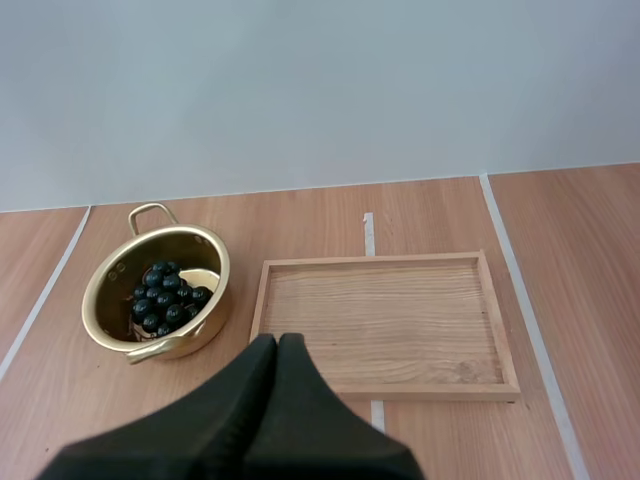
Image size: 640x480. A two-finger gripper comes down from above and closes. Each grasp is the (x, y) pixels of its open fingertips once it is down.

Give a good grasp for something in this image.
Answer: [[371, 254], [371, 275]]

